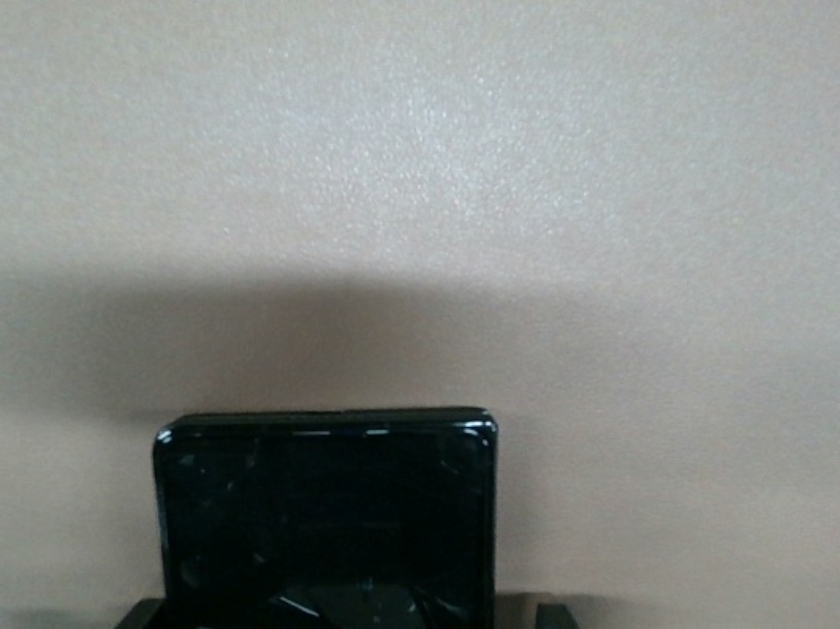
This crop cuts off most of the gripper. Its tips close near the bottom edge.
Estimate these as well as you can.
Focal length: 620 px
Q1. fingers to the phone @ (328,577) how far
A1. ~0.042 metres

